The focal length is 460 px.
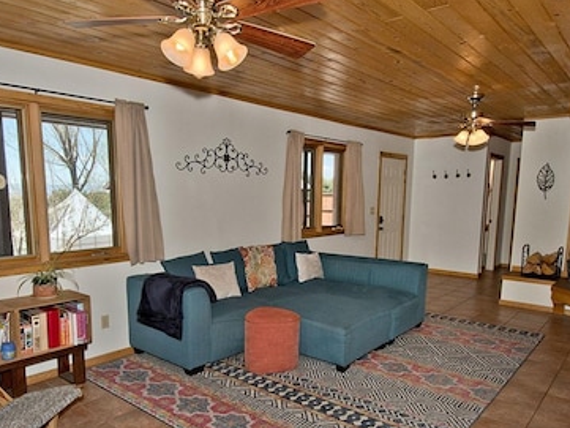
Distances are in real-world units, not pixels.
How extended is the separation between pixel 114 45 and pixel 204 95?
1462 mm

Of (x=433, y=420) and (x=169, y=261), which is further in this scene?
(x=169, y=261)

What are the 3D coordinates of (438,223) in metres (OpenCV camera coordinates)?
(2.68, 0.20, 8.17)

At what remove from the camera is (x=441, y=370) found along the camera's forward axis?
3.76 meters

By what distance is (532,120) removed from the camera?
633 centimetres

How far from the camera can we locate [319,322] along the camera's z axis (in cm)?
373

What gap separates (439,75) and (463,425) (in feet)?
9.20

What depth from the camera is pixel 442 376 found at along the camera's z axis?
363cm

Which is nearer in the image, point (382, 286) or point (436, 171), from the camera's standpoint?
point (382, 286)

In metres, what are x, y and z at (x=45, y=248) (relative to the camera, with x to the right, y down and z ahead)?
(-1.88, 0.28, 3.49)

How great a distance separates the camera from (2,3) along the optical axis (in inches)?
101

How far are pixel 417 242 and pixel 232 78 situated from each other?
5364 mm

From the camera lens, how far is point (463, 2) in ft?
8.41

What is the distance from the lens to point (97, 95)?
3.77 metres

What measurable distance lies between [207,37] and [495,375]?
11.0 ft

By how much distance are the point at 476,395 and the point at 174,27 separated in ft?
10.8

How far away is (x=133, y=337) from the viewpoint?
393cm

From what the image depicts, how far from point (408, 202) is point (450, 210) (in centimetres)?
74

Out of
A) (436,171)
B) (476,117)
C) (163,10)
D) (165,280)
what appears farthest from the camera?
(436,171)

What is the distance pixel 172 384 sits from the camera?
11.1ft

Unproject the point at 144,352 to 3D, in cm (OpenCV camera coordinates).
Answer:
(-126, 125, 395)

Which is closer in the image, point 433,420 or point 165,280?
point 433,420

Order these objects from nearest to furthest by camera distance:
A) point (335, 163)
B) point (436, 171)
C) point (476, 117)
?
point (476, 117), point (335, 163), point (436, 171)
